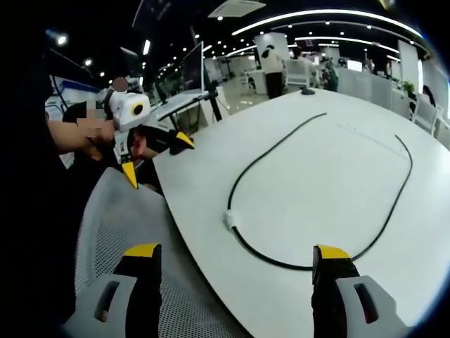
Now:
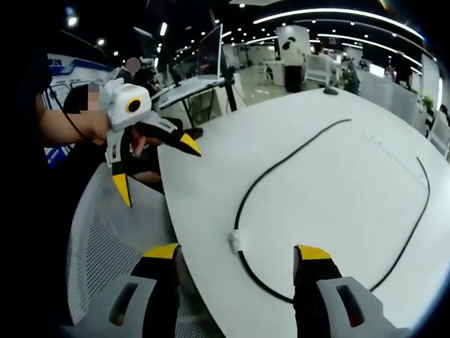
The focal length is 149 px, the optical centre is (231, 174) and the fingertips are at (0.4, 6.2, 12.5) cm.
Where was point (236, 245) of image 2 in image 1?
[230, 222]
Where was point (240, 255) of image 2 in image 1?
[234, 230]
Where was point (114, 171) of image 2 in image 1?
[122, 161]
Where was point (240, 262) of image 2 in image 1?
[235, 236]
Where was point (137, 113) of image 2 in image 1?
[140, 116]
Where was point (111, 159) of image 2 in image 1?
[120, 152]
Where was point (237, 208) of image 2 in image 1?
[228, 193]
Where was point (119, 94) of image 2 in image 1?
[126, 100]
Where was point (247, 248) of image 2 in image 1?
[240, 224]
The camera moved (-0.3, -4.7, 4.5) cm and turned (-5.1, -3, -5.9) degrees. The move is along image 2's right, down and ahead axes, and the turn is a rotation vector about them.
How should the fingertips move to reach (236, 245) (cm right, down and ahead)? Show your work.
Same point in image 1: (230, 222)
Lens distortion: too large to triangulate
Estimated depth ≈ 20.8 cm
Right of the camera ≈ 0.8 cm
Down from the camera ≈ 10.6 cm
From the fingertips = (right, down, depth) - fingertips = (0.8, 10.6, 20.8) - (0.4, 6.2, 12.5) = (0.4, 4.4, 8.3) cm
Between the fingers? no
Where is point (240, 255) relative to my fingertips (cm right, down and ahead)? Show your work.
Same point in image 1: (234, 230)
Lens distortion: too large to triangulate
Estimated depth ≈ 19.4 cm
Right of the camera ≈ 1.3 cm
Down from the camera ≈ 11.7 cm
From the fingertips = (right, down, depth) - fingertips = (1.3, 11.7, 19.4) - (0.4, 6.2, 12.5) = (0.9, 5.5, 6.9) cm
Between the fingers? no
